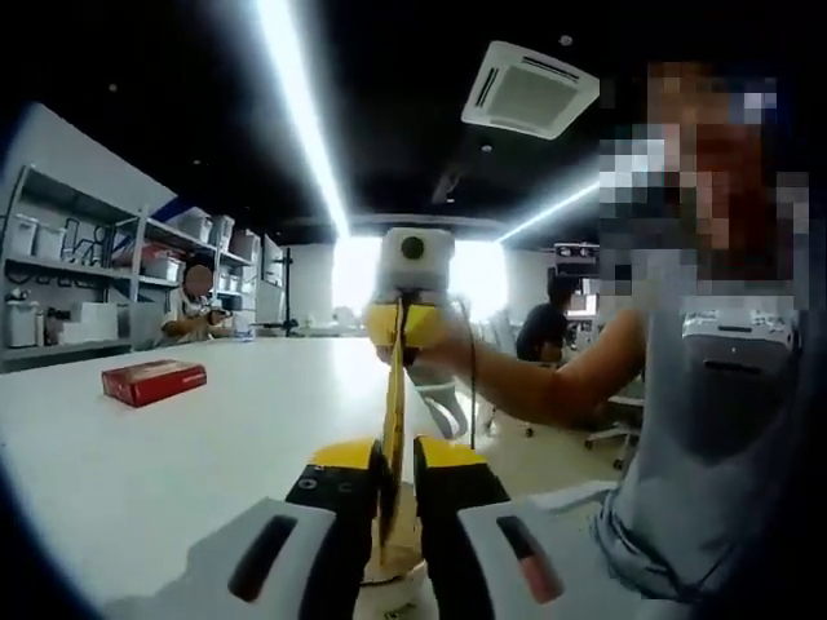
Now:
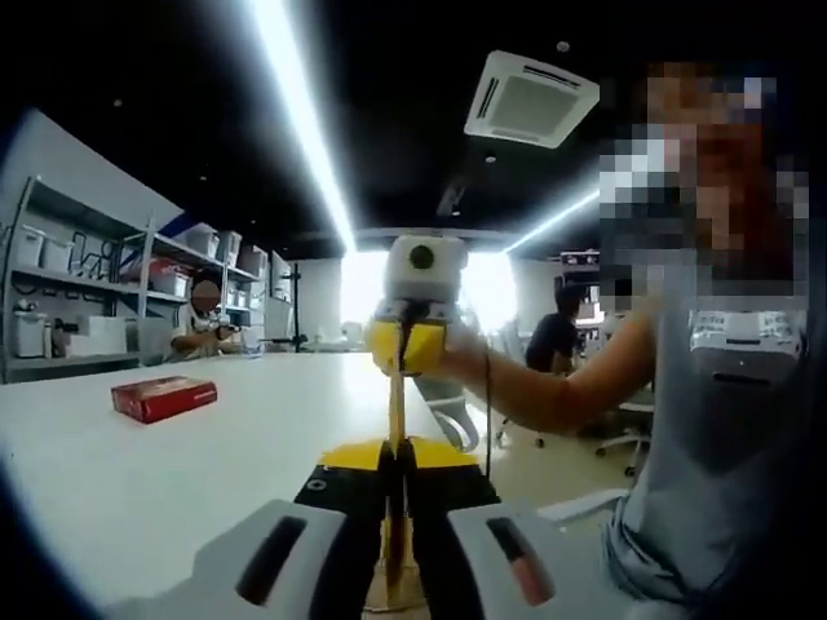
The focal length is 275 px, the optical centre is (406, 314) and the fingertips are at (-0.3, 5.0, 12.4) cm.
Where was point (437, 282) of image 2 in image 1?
[427, 272]
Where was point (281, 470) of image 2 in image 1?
[271, 460]
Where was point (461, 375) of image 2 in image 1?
[450, 363]
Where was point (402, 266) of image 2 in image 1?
[394, 257]
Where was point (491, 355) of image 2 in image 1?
[479, 345]
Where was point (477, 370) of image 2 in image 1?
[463, 358]
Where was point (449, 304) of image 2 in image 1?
[439, 292]
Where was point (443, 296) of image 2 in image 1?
[433, 285]
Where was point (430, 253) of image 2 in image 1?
[421, 245]
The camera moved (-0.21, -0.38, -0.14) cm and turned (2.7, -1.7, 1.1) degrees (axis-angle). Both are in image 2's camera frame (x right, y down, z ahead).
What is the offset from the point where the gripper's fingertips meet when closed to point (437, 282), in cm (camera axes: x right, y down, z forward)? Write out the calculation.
Same point in image 1: (427, 272)
Lens distortion: small
With the camera's turn undone = (427, 272) rotated by (-2.7, 1.7, -1.1) degrees = (434, 285)
Parallax in x = 434 - 437 = -3 px, too small to triangulate
Depth by eye: about 24.8 cm
Right of the camera = (x - centre x) * depth / focal length = (437 - 406) * 24.8 / 275 = 2.8 cm
Down from the camera = (y - centre y) * depth / focal length = (282 - 314) * 24.8 / 275 = -2.9 cm
From the fingertips = (right, down, depth) - fingertips = (2.8, -2.9, 24.8) - (-0.3, 5.0, 12.4) = (3.1, -7.9, 12.4) cm
Between the fingers? no
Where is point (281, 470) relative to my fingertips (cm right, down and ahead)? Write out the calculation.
Same point in image 1: (271, 460)
Lens distortion: too large to triangulate
Depth by eye: about 27.3 cm
Right of the camera: about -15.5 cm
Down from the camera: about 19.4 cm
From the fingertips = (right, down, depth) - fingertips = (-15.5, 19.4, 27.3) - (-0.3, 5.0, 12.4) = (-15.2, 14.4, 14.9) cm
Between the fingers? no
